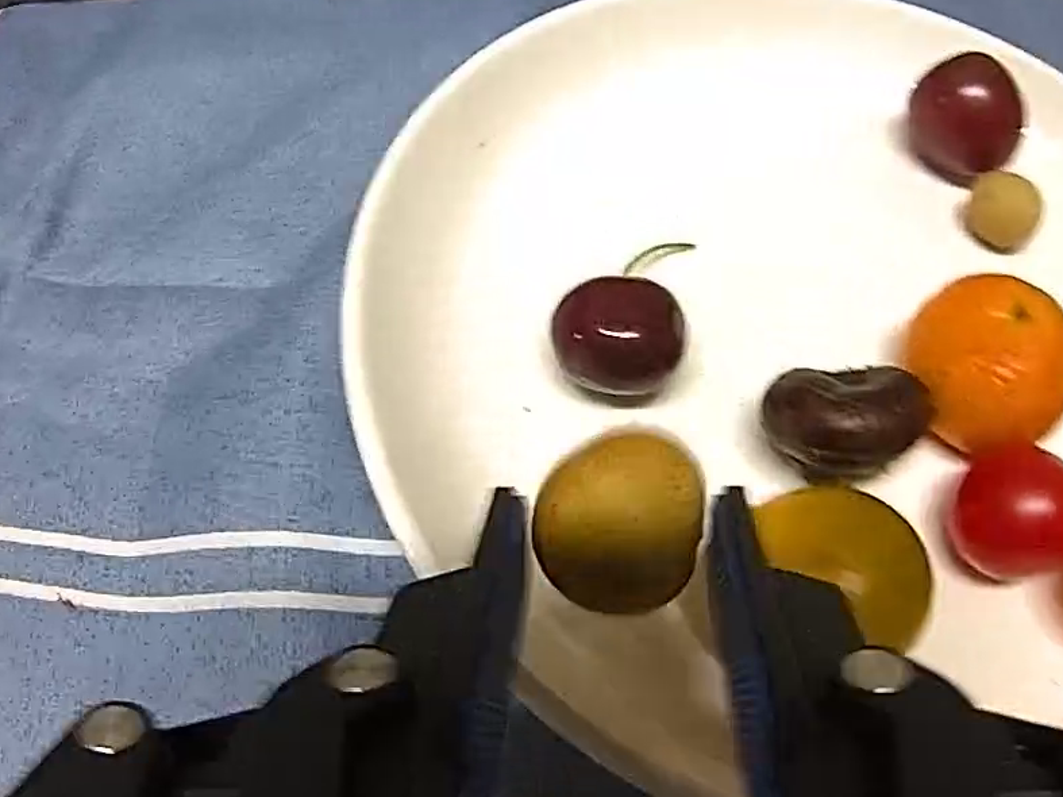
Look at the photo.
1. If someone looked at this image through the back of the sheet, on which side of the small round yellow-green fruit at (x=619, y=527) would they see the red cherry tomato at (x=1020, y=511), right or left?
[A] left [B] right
A
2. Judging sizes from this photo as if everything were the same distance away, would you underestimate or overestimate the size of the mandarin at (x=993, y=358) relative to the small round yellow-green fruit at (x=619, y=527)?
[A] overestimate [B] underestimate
B
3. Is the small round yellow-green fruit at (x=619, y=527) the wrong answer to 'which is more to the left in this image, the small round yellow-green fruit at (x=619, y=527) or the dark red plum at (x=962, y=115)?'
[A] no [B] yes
A
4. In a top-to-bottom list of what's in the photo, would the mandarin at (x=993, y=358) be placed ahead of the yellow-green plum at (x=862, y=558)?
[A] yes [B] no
A
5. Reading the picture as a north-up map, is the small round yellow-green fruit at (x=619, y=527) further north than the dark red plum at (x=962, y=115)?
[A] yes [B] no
B
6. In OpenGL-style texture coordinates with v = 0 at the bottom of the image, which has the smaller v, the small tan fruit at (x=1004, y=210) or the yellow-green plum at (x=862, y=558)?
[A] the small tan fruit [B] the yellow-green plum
B
